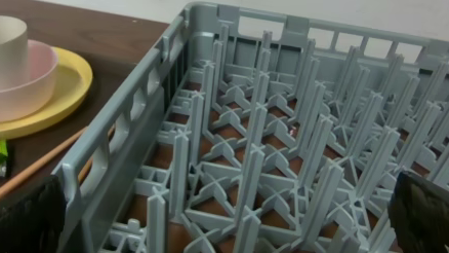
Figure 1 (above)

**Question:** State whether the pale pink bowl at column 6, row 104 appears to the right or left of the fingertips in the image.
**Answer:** left

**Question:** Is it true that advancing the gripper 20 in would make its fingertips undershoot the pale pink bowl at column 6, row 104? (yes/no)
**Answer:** no

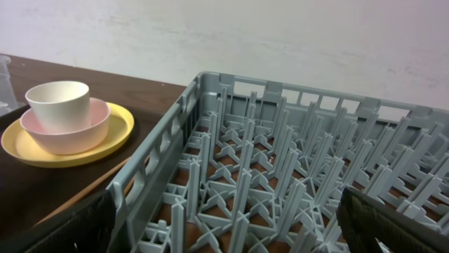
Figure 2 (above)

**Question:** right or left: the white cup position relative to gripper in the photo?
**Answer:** left

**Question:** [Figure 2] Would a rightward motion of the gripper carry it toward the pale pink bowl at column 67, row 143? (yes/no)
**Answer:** no

